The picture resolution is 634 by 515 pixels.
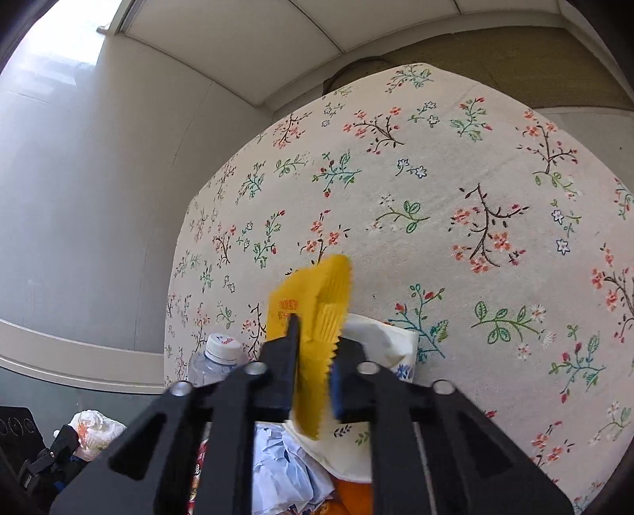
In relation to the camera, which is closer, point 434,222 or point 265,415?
point 265,415

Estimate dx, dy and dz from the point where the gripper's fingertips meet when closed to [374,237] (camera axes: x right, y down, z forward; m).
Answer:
(0.040, -0.053, 0.028)

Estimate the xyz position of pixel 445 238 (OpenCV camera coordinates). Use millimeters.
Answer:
(79, -14, 129)

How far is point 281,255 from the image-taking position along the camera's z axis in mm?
206

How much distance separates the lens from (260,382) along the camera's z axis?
0.236ft

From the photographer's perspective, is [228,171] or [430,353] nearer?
[430,353]

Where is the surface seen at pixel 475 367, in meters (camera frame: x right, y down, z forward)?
(0.089, 0.057, 0.101)

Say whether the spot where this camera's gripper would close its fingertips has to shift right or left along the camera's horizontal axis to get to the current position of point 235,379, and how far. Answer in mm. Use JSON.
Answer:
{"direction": "left", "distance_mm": 26}

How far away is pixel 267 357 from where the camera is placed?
0.09 m

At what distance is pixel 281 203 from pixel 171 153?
53.3cm

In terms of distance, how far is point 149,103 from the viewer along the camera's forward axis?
465mm

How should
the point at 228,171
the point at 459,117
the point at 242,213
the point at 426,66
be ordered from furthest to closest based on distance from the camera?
1. the point at 228,171
2. the point at 242,213
3. the point at 426,66
4. the point at 459,117

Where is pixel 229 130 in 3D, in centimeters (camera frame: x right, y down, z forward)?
(-27.3, -43.7, 69.3)

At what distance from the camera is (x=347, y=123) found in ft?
0.62

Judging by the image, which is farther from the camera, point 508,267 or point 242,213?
point 242,213

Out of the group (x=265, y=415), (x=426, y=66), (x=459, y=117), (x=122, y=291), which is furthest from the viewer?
(x=122, y=291)

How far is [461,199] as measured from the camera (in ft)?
0.41

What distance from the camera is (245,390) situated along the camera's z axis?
2.58 inches

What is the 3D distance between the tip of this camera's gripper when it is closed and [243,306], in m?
0.12

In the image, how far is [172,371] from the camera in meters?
0.33

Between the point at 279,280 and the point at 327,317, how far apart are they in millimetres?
111

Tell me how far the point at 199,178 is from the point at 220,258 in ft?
1.50

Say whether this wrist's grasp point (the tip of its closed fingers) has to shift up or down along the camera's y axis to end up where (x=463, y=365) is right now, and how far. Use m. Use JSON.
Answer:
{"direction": "down", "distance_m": 0.020}

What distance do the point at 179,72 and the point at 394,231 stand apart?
85.4cm

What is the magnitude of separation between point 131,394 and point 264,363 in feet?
1.50

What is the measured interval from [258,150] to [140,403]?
496 millimetres

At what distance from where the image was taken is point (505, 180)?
0.11 metres
